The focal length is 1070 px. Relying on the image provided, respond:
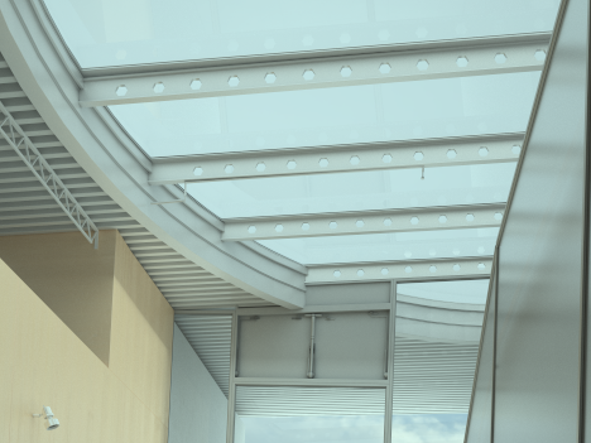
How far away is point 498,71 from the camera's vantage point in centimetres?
923

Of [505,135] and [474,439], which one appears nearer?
[474,439]

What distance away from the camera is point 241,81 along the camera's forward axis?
30.7ft

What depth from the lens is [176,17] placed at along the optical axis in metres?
8.78

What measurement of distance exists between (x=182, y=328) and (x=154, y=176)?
3.46 m

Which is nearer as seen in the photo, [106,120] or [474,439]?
[474,439]

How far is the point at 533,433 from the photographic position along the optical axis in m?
2.26

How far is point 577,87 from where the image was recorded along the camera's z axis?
2.03 m

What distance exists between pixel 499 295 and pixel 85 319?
8.27m

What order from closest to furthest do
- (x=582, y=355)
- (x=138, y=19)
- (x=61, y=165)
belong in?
(x=582, y=355)
(x=138, y=19)
(x=61, y=165)

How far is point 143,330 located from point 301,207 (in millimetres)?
2203

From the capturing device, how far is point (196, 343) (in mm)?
13956

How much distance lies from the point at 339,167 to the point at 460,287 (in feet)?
12.1

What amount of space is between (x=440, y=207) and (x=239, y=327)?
315 centimetres

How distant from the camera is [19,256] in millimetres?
11348

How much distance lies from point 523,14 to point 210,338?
21.1 ft

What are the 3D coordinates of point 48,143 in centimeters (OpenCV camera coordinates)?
(-203, -60, 948)

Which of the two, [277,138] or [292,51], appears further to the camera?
[277,138]

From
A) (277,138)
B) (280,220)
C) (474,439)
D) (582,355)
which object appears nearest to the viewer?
(582,355)

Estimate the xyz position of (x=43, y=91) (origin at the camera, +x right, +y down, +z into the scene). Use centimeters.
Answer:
(-185, -90, 856)

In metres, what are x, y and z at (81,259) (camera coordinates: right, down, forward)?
(-2.16, 0.37, 11.28)

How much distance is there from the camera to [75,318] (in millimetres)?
11052

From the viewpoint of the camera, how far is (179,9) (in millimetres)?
8692
